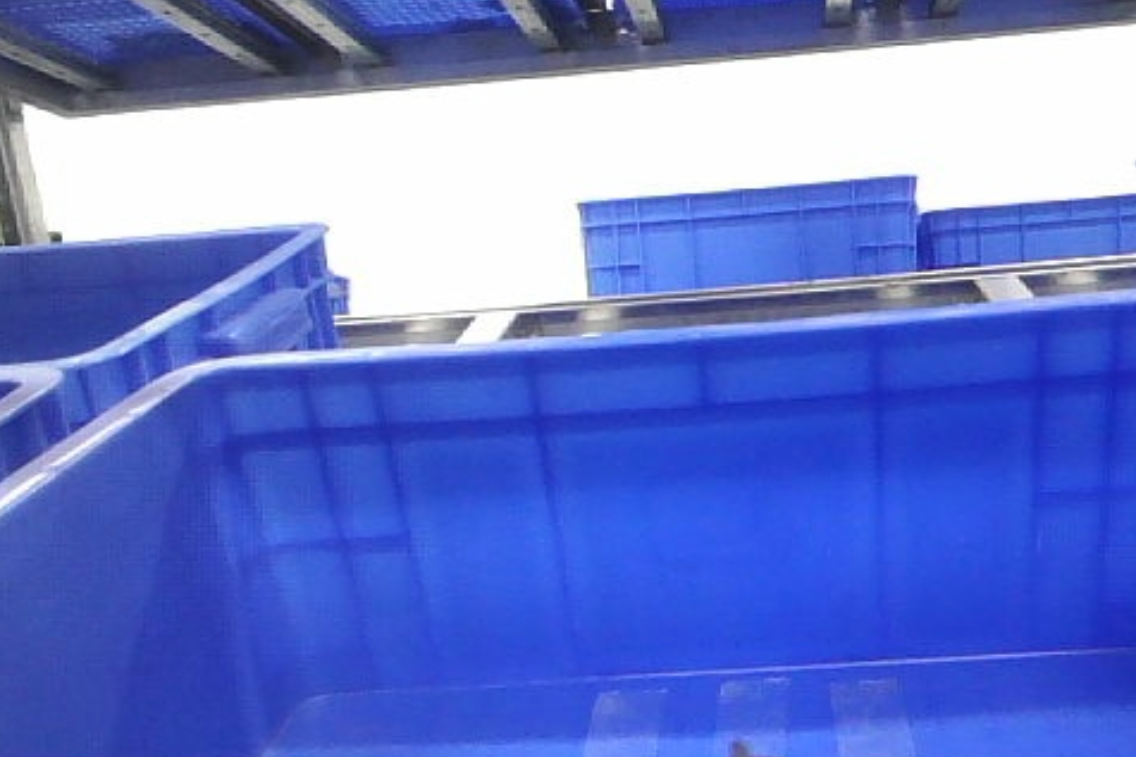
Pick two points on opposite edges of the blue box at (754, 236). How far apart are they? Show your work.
Actual size ≈ 41.6 cm
Edges: (586, 250), (914, 223)
Size in the image = √((914 - 586)² + (250 - 223)²) = 329 px
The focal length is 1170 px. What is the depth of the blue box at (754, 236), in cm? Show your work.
Depth = focal length × actual size / size in the image = 1170 × 41.6 / 329 = 147.9 cm
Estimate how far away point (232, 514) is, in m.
0.488
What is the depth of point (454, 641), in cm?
52.7
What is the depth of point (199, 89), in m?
2.052
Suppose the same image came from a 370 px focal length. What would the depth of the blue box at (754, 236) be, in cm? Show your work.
Depth = focal length × actual size / size in the image = 370 × 41.6 / 329 = 46.8 cm
